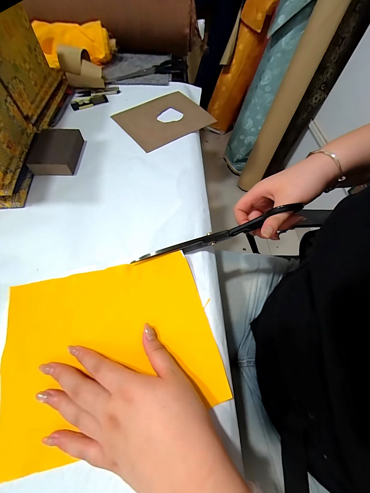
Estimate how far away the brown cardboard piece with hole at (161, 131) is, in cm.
47.0
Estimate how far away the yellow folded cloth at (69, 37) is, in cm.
53.3
